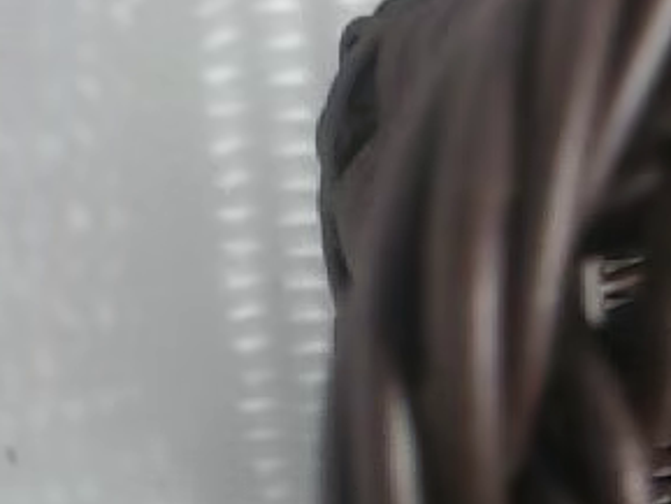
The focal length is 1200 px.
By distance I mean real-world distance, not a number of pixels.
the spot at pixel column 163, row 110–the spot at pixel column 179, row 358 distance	42 millimeters
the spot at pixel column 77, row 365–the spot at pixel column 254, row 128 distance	47 millimeters
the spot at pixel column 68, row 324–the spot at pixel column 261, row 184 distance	37 millimeters
